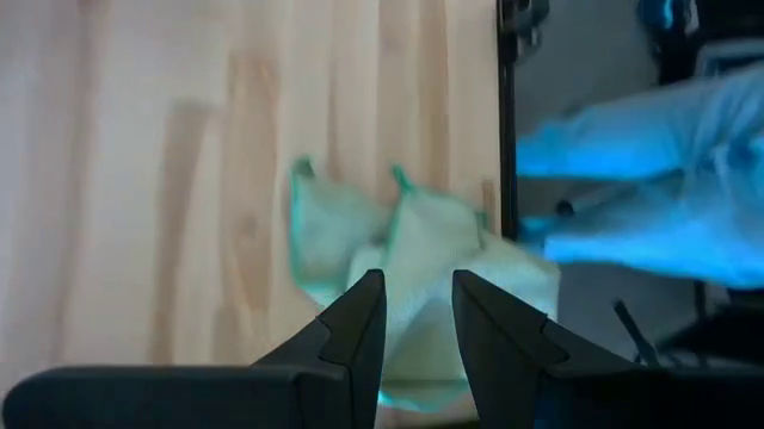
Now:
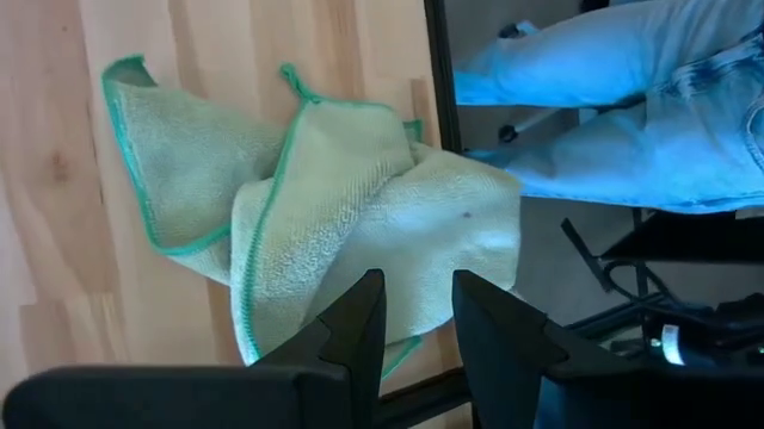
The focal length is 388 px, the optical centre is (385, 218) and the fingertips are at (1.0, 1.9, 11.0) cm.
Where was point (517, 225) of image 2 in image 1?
[555, 305]
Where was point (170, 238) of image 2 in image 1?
[307, 277]
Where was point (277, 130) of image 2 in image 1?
[387, 211]
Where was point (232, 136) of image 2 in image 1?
[357, 213]
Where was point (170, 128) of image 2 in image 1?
[321, 205]
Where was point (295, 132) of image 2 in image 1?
[399, 214]
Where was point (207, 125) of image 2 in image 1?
[342, 204]
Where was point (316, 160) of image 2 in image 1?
[414, 237]
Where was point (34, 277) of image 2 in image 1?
[224, 293]
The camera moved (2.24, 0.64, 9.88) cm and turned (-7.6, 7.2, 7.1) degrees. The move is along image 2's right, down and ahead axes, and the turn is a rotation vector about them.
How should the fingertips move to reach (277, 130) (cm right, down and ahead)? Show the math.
Same point in image 1: (387, 211)
Lens distortion: small
Without the rotation = (387, 211) rotated by (7.6, -7.2, -7.1) degrees = (334, 162)
Shift in x = 334 - 277 = 57 px
Pixels from centre = 334 - 385 = -51 px
Depth = (focal length * move right - pixels from centre * move ahead) / shift = (388 * 2.24 - (-51) * 9.88) / 57 = (869.12 - (-503.88)) / 57 = 1373 / 57 = 24.1 cm
Right of the camera = (x - centre x) * depth / focal length = (277 - 385) * 24.1 / 388 = -6.7 cm
Down from the camera = (y - centre y) * depth / focal length = (130 - 218) * 24.1 / 388 = -5.5 cm
Offset = (right, down, depth) - fingertips = (-6.7, -5.5, 24.1) - (1.0, 1.9, 11.0) = (-7.7, -7.4, 13.1) cm
Would the fingertips close on that exact spot? no
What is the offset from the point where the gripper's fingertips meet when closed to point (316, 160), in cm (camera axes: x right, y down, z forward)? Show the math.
Same point in image 1: (414, 237)
Lens distortion: small
Without the rotation = (414, 237) rotated by (7.6, -7.2, -7.1) degrees = (364, 185)
Shift in x = 364 - 316 = 48 px
Pixels from centre = 364 - 385 = -21 px
Depth = (focal length * move right - pixels from centre * move ahead) / shift = (388 * 2.24 - (-21) * 9.88) / 48 = (869.12 - (-207.48)) / 48 = 1076.6 / 48 = 22.4 cm
Right of the camera = (x - centre x) * depth / focal length = (316 - 385) * 22.4 / 388 = -4.0 cm
Down from the camera = (y - centre y) * depth / focal length = (160 - 218) * 22.4 / 388 = -3.3 cm
Offset = (right, down, depth) - fingertips = (-4.0, -3.3, 22.4) - (1.0, 1.9, 11.0) = (-5.0, -5.2, 11.4) cm
Would the fingertips close on that exact spot? no
